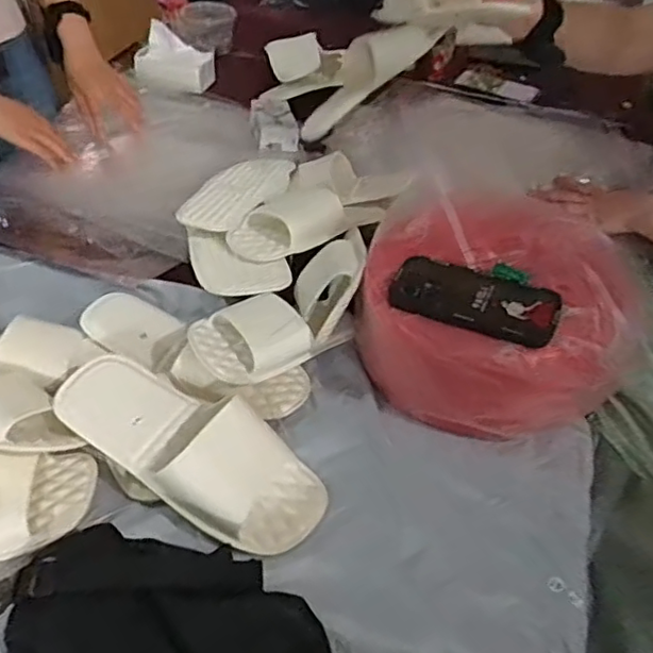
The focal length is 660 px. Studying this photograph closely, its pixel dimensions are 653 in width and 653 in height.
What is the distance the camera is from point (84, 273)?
858mm

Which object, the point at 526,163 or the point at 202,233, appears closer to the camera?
the point at 202,233

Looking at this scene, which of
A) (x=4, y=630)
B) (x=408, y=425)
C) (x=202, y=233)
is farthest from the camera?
(x=202, y=233)

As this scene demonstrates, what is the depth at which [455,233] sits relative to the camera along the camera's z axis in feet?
2.367

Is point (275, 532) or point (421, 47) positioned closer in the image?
point (275, 532)

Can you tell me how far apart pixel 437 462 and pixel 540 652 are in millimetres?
189

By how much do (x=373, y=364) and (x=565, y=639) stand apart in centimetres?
31.3

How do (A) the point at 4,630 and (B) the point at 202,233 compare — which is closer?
(A) the point at 4,630

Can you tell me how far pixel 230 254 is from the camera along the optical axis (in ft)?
2.679

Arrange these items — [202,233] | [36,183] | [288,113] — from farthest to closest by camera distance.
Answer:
1. [288,113]
2. [36,183]
3. [202,233]

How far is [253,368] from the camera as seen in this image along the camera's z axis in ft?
2.245

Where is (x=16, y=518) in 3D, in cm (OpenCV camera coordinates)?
(-27.0, 16.7, 57.4)

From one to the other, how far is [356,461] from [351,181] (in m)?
0.497

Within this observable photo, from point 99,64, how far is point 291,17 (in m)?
0.593

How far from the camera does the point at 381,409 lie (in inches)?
28.68

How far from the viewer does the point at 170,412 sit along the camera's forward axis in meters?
0.648

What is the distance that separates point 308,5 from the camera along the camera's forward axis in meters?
1.566

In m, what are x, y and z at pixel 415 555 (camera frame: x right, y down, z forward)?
(0.078, 0.201, 0.579)

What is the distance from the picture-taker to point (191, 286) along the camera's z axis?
85.2cm

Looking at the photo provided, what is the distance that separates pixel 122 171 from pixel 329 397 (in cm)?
55.9

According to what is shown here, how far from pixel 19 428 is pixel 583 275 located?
1.885ft

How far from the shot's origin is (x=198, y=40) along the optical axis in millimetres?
1428

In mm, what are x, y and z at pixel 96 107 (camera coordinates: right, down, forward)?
(-395, -375, 1132)
